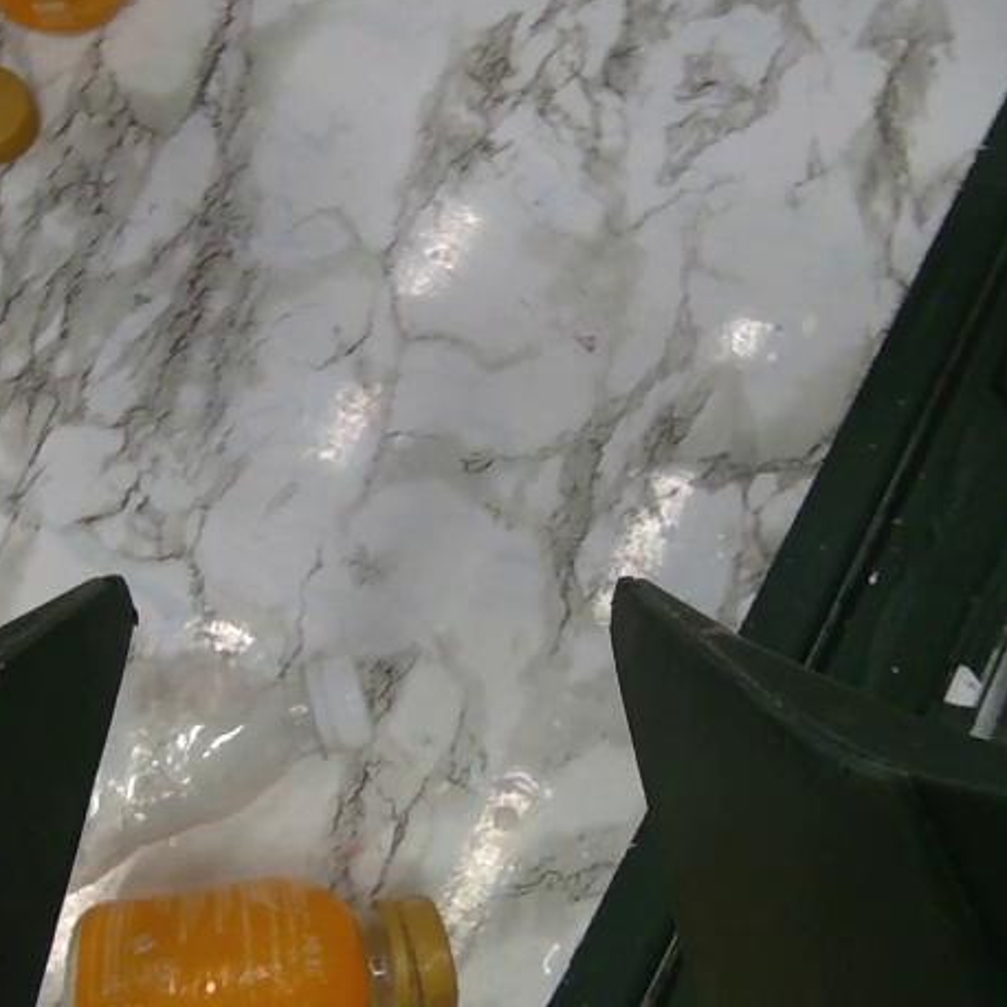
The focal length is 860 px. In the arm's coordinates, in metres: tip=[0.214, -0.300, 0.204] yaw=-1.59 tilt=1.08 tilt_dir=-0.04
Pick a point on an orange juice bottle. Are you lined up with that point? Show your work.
Orange juice bottle: pixel (273, 942)
Going straight down, the gripper lands at: (365, 635)
Offset right in the image ≈ -0.028 m
Offset up in the image ≈ -0.097 m
Image right, in the arm's axes = (cos(yaw), sin(yaw)) = (cos(-1.59), sin(-1.59)) = (-0.019, -1.000)
Image up, in the arm's axes = (-sin(yaw), cos(yaw)) = (1.000, -0.019)
Move = offset right × image right + offset up × image up = -0.028 × (-0.019, -1.000) + (-0.097) × (1.000, -0.019) = (-0.096, 0.030) m
Target = tip + move = (0.214, -0.300) + (-0.096, 0.030) = (0.118, -0.270) m
Distance to move = √((-0.096)² + 0.030²) = 0.101 m
Lined up (within 0.02 m)? 0.101 ≥ 0.02, so no
